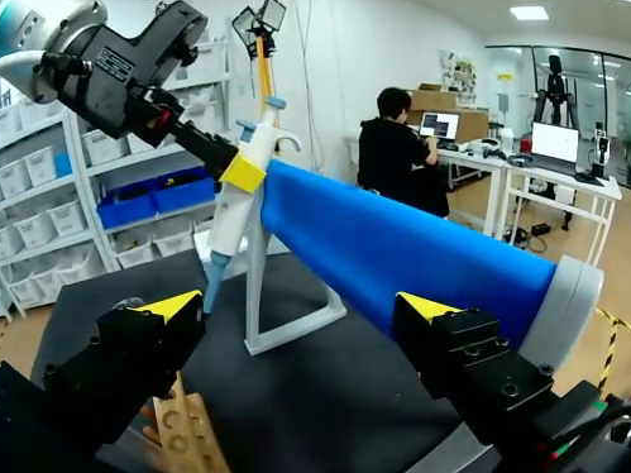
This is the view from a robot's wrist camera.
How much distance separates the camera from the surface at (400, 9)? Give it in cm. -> That's 240.3 cm.
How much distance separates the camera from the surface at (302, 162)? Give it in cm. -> That's 254.2 cm.
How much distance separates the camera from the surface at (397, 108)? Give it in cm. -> That's 142.6 cm.
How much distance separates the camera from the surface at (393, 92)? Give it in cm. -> That's 140.5 cm.
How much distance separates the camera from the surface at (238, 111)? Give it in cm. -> That's 200.5 cm.
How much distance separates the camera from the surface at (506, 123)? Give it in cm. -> That's 396.6 cm.
